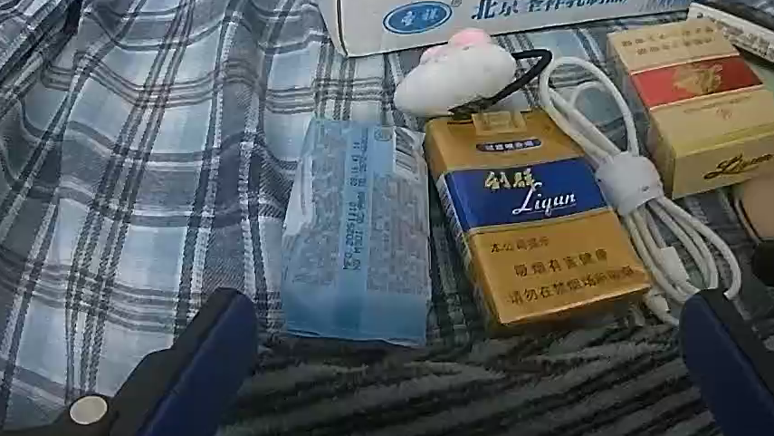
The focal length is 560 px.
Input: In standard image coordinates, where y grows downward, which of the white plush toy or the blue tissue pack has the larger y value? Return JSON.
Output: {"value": "the blue tissue pack"}
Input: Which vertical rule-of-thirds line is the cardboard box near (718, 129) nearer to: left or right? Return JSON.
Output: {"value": "right"}
